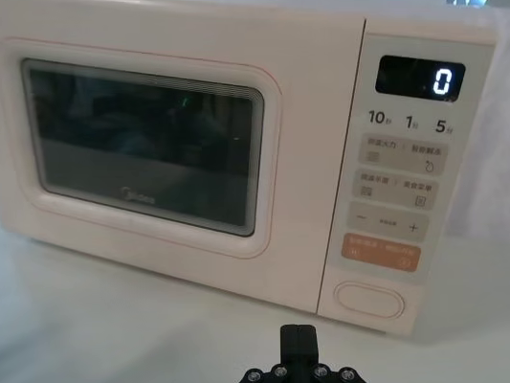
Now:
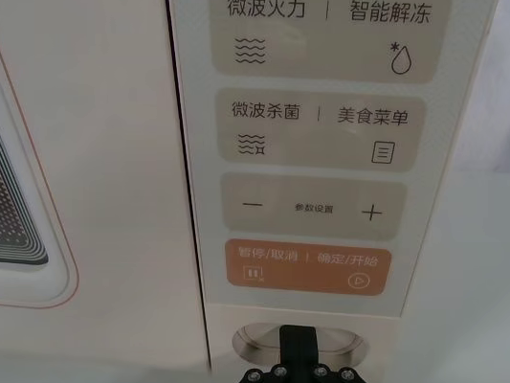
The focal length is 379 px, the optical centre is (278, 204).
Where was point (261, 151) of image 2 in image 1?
[369, 194]
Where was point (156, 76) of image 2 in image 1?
[334, 160]
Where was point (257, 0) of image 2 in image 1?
[379, 140]
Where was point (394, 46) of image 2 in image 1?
[427, 161]
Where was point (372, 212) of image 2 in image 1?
[413, 227]
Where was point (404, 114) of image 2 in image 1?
[430, 186]
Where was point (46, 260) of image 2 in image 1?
[251, 235]
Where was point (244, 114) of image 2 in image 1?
[365, 178]
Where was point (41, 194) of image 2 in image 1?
[266, 201]
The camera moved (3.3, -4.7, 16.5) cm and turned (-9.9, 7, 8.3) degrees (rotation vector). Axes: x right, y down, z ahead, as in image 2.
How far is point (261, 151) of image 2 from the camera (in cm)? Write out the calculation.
In image 1: (369, 194)
Lens distortion: small
Corrected for the turn = (369, 194) rotated by (9.9, -7, -8.3) degrees = (316, 119)
Disparity in x = 316 - 261 = 55 px
Pixels from centre = 316 - 278 = 38 px
Depth = (focal length * move right - pixels from centre * move ahead) / disparity = (379 * 3.3 - 38 * 16.5) / 55 = (1250.7 - 627) / 55 = 623.7 / 55 = 11.3 cm
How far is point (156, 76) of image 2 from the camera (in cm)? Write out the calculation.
In image 1: (334, 160)
Lens distortion: small
Corrected for the turn = (334, 160) rotated by (9.9, -7, -8.3) degrees = (277, 88)
Disparity in x = 277 - 156 = 121 px
Pixels from centre = 277 - 278 = -1 px
Depth = (focal length * move right - pixels from centre * move ahead) / disparity = (379 * 3.3 - (-1) * 16.5) / 121 = (1250.7 - (-16.5)) / 121 = 1267.2 / 121 = 10.5 cm
